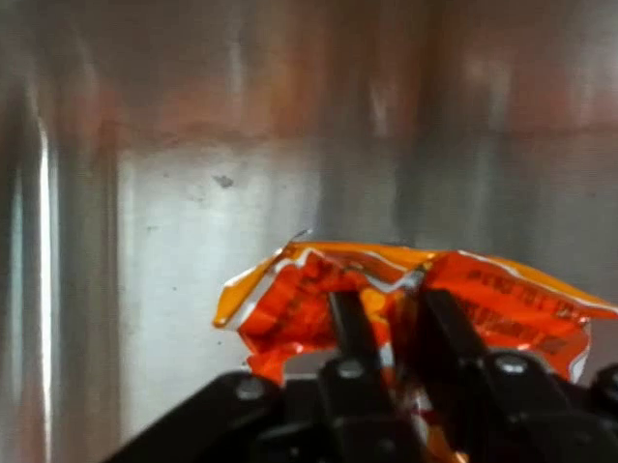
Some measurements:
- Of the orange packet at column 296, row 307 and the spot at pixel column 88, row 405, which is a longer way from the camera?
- The spot at pixel column 88, row 405.
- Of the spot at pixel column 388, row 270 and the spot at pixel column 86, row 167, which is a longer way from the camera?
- The spot at pixel column 86, row 167.
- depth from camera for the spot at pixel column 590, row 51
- About 19.2 cm.
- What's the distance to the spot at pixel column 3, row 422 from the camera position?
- About 17.9 cm.
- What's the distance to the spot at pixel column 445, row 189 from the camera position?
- About 19.6 cm.
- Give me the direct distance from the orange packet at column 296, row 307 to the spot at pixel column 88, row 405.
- About 7.5 cm.
